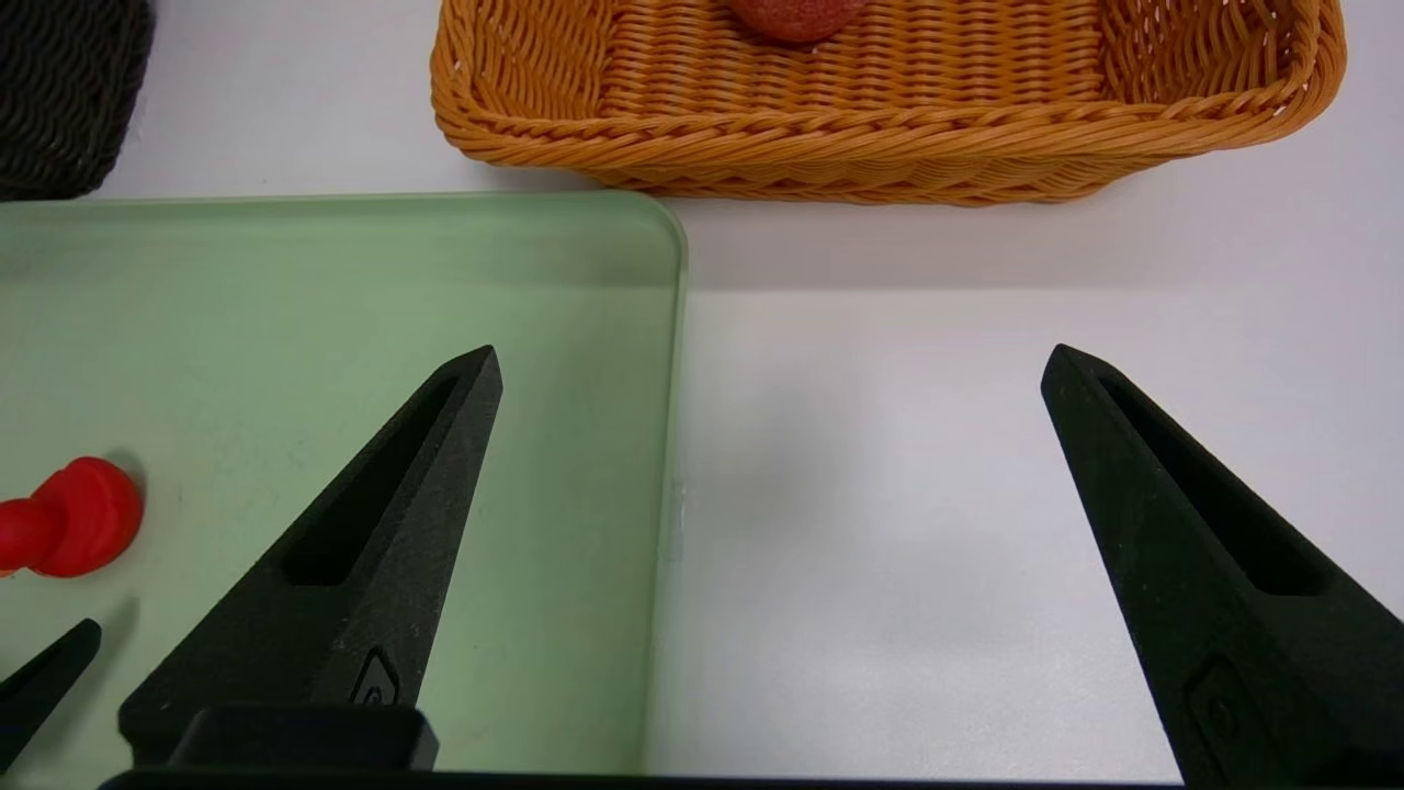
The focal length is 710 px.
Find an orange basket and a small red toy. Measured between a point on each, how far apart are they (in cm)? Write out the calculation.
Orange basket: pixel (557, 97), depth: about 31.1 cm
Small red toy: pixel (66, 528), depth: about 28.5 cm
Difference in the image plane: about 26.8 cm
Depth difference = 31.1 - 28.5 = 2.6 cm
Straight-line distance = sqrt(difference in the image plane^2 + depth difference^2) = sqrt(26.8^2 + 2.6^2) = 26.9 cm
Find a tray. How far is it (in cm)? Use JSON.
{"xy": [226, 330], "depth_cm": 33.5}
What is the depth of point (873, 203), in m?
0.314
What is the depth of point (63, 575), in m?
0.289
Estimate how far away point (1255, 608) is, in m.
0.067
